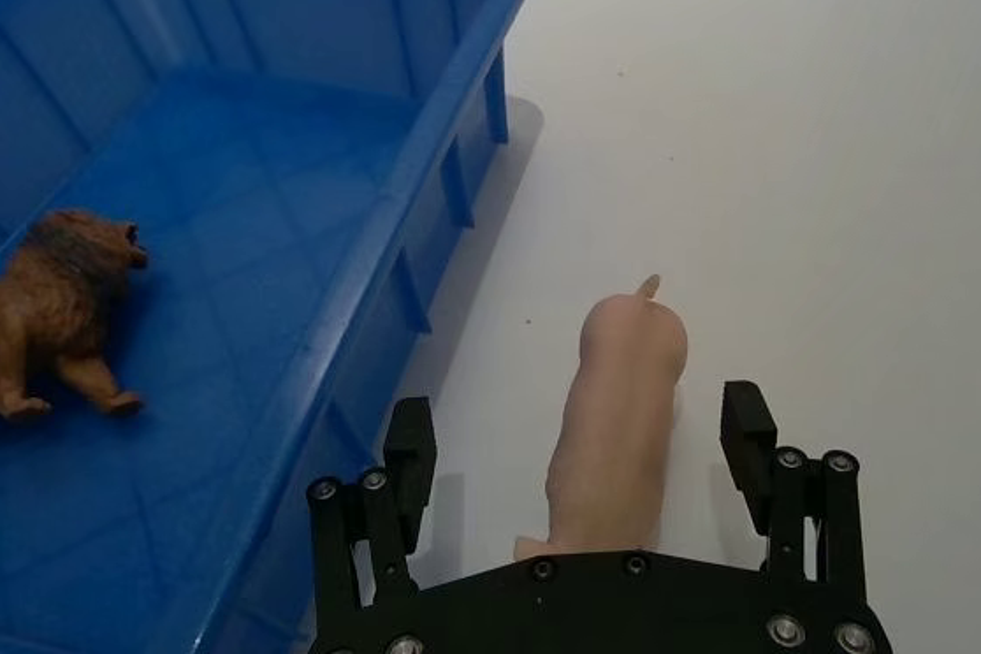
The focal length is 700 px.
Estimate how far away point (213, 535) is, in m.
0.128
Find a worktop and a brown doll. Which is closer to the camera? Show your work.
Worktop: at (842, 127), depth ~ 30.5 cm
Brown doll: at (60, 305), depth ~ 20.2 cm
Depths: 20.2 < 30.5
Answer: brown doll
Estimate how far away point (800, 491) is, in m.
0.144
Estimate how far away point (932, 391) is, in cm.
22.8
